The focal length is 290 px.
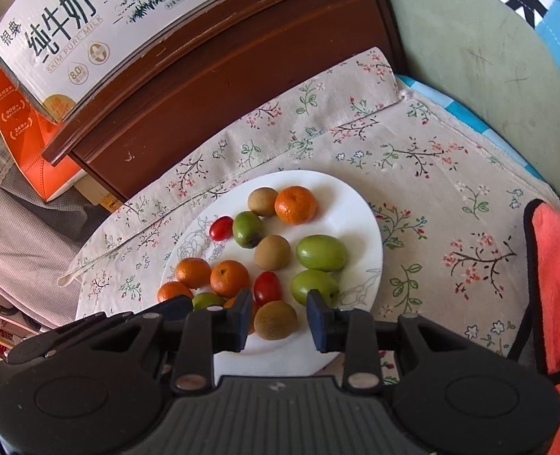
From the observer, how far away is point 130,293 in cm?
30.7

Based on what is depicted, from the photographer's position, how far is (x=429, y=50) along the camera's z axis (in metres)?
0.258

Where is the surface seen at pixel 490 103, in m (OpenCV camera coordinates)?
(0.201, -0.117, 0.206)

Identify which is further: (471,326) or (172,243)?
(172,243)

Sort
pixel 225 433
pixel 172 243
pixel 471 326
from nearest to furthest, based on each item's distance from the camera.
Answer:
pixel 225 433 < pixel 471 326 < pixel 172 243

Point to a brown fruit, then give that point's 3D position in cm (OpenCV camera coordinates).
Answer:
(275, 320), at (-0.3, 5.8, 17.6)

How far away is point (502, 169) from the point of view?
19.4 cm

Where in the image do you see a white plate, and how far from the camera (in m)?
(355,214), 0.221 m

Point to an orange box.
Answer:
(24, 128)

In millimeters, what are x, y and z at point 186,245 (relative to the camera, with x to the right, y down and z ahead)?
(-94, 18, 286)

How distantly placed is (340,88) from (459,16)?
0.158 metres

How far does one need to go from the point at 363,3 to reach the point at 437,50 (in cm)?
10.0

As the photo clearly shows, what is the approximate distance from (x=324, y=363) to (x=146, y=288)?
22.1 centimetres

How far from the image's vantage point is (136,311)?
0.289 meters

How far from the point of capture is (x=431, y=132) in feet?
0.825

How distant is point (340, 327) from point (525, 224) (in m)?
0.143

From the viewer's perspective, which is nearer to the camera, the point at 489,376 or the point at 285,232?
the point at 489,376

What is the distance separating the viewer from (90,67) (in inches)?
10.80

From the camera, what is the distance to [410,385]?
2.07 inches

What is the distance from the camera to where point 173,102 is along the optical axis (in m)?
0.303
